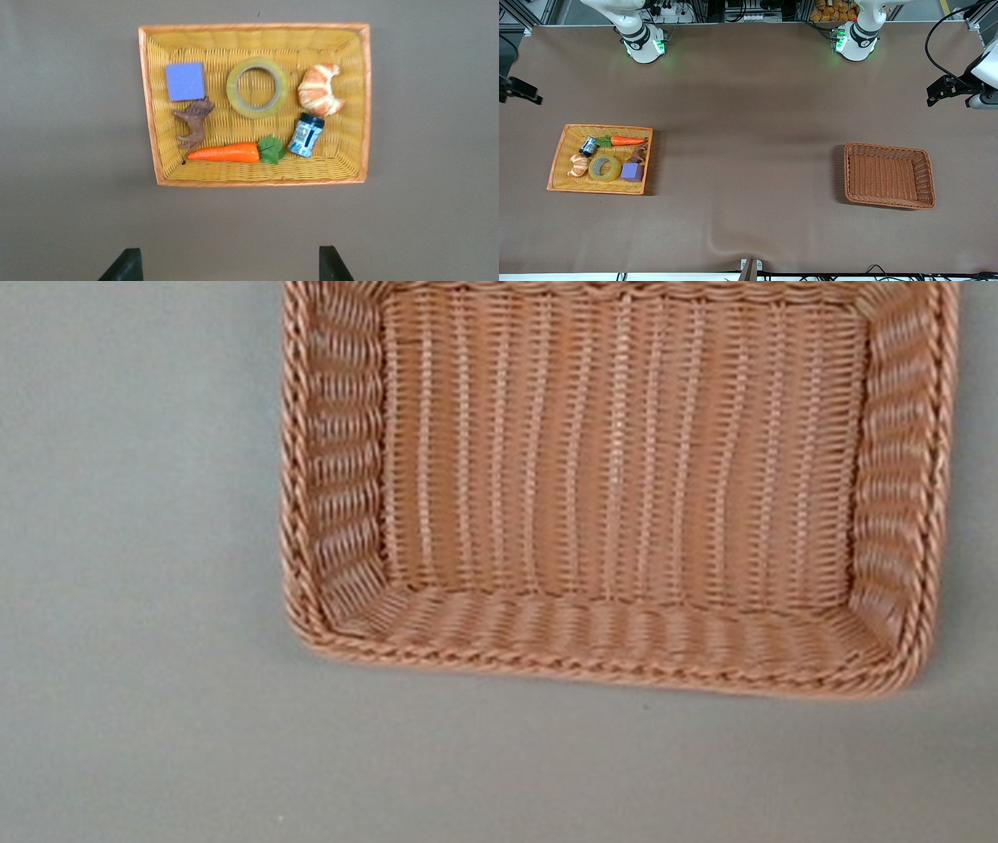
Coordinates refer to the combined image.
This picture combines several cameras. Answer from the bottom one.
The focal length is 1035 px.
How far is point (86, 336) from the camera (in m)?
0.60
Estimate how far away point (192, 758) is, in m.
0.63
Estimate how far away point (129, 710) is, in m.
0.63
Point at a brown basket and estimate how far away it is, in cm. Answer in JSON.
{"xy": [315, 418], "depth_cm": 55.2}
